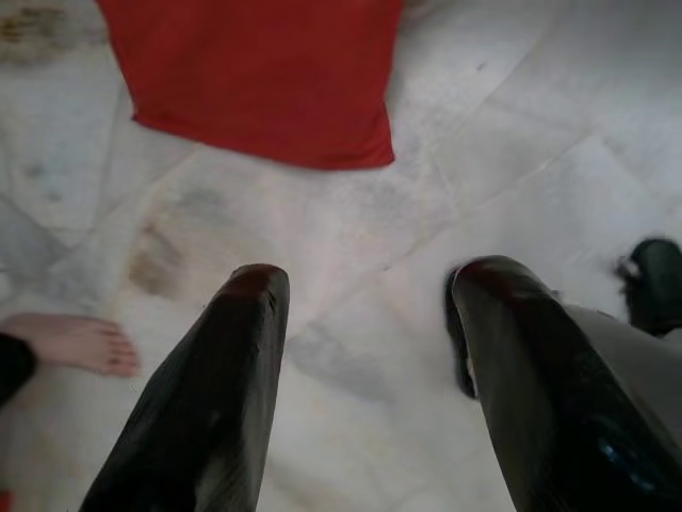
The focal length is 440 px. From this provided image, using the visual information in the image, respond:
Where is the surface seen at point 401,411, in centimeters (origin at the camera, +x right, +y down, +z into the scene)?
(9.1, 24.1, 66.1)

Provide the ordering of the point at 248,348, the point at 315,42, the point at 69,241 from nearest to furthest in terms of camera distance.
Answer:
1. the point at 248,348
2. the point at 315,42
3. the point at 69,241

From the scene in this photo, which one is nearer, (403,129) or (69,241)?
(403,129)

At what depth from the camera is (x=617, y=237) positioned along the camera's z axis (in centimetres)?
60.0

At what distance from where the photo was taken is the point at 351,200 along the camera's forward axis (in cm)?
65.0

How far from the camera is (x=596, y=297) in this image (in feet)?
1.989

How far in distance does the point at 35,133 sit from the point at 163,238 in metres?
0.310

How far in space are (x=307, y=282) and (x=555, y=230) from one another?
370 millimetres

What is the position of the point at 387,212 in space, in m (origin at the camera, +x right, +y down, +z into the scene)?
(0.068, -0.061, 0.644)

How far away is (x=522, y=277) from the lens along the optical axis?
0.086 metres

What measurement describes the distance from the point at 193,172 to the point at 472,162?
42.7cm

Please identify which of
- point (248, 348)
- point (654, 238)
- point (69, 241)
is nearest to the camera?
point (248, 348)

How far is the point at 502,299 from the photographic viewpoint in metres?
0.079

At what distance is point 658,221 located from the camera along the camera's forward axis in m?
0.591

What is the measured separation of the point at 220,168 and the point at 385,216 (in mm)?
267

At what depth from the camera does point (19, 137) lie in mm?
757

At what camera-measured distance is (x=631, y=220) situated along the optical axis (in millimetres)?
596

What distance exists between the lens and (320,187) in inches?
25.78

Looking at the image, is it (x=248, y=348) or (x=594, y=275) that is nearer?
(x=248, y=348)

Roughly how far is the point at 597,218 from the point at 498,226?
5.33 inches

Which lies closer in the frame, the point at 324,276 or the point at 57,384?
the point at 324,276

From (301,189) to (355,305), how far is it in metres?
0.195

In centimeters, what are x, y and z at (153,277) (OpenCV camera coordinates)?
(-30.7, 3.9, 70.6)
